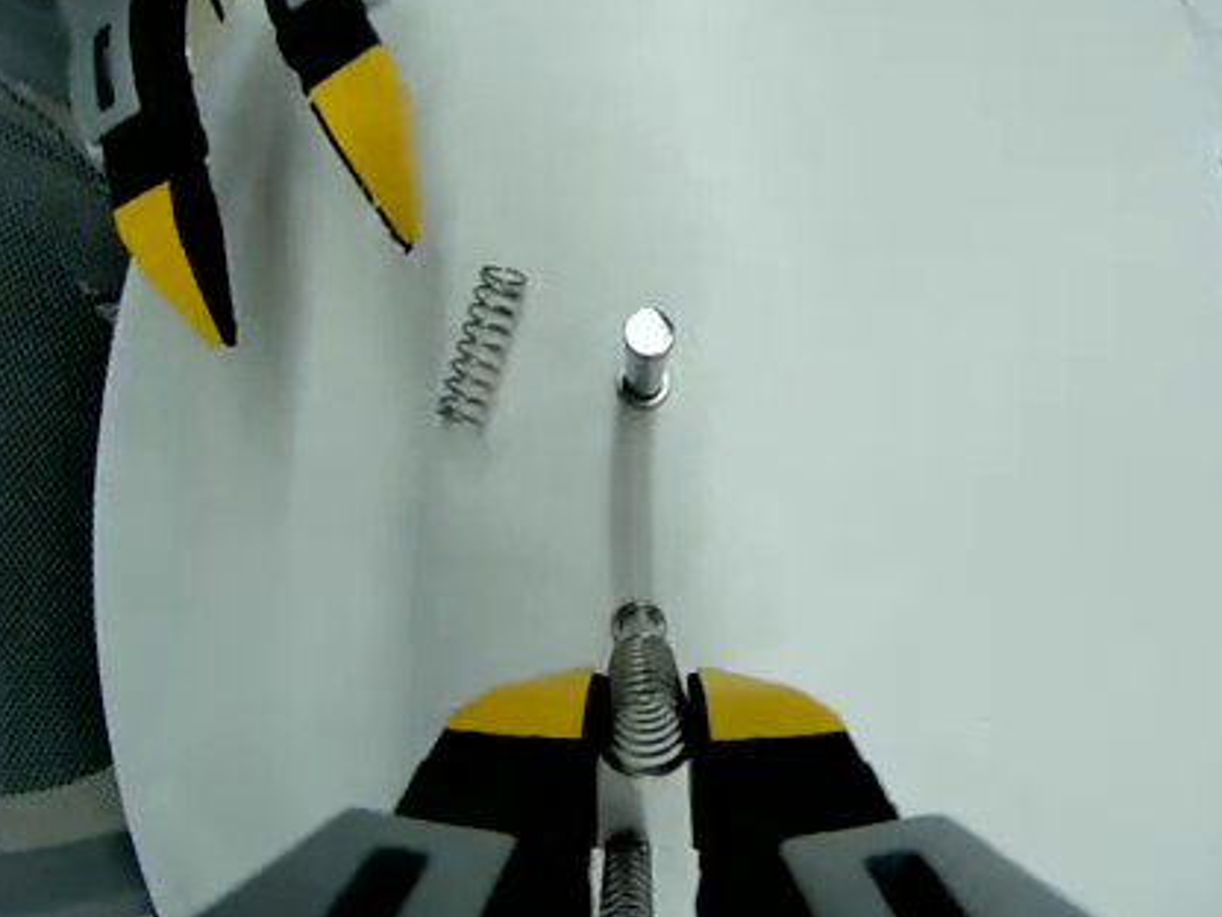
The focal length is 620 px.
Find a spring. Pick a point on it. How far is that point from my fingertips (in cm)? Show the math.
Where the fingertips would meet: at (666, 666), depth ≈ 12.5 cm
Spring: at (477, 362), depth ≈ 19.6 cm
Ahead = object depth - fingertip depth = 19.6 - 12.5 = 7.1 cm
Right of the fingertips ≈ -5.9 cm
Down from the fingertips ≈ -6.8 cm
Total distance = sqrt(ahead^2 + right^2 + down^2) = sqrt(7.1^2 + (-5.9)^2 + (-6.8)^2) = 11.5 cm
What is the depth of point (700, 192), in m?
0.212
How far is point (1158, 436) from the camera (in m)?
0.200
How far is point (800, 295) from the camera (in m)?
0.206
